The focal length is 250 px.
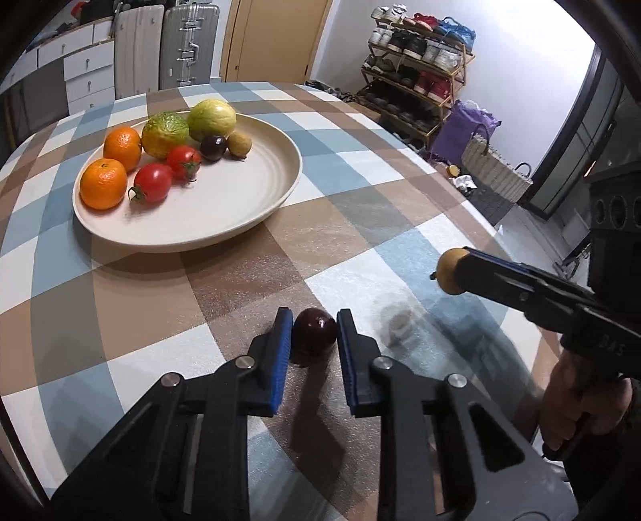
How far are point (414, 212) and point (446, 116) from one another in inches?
57.62

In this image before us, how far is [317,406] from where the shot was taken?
10.8 cm

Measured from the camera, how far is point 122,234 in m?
0.13

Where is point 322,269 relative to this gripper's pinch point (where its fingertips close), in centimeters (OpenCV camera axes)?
(0.6, -2.2, 3.3)

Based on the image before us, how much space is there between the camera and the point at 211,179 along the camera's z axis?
19.0 centimetres

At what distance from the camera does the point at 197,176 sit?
188mm

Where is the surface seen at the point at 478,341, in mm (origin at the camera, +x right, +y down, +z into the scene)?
(131, 73, 156)

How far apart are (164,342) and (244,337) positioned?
4.5cm

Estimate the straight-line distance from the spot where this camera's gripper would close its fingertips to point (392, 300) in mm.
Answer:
63

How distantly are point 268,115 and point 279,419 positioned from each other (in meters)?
0.35

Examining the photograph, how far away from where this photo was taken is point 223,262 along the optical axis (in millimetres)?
148

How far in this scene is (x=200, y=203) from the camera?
0.561 ft

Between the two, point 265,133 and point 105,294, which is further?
point 265,133

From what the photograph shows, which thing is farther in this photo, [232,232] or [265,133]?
[265,133]

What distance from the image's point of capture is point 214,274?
0.463ft

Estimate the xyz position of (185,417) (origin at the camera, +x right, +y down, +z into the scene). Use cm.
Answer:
(-4.1, 5.3, 5.7)

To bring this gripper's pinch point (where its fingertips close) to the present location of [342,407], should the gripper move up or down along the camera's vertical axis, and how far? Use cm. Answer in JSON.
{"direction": "down", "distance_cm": 4.7}

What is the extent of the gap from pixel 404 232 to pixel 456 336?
0.337 ft

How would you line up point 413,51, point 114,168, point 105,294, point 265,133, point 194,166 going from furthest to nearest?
point 413,51
point 265,133
point 194,166
point 114,168
point 105,294

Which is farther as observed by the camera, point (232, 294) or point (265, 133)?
point (265, 133)

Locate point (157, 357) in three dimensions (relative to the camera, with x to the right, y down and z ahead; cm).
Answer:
(-8.1, 5.5, 10.1)

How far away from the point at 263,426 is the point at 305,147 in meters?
0.27

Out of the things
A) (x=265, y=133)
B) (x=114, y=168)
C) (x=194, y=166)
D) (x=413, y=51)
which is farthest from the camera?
(x=413, y=51)

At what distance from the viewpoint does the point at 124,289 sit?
11.6 cm

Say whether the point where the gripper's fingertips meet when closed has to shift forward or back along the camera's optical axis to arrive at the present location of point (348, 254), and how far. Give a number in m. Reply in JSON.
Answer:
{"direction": "forward", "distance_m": 0.048}

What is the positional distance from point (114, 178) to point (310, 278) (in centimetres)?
16.1

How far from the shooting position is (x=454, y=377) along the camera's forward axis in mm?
63
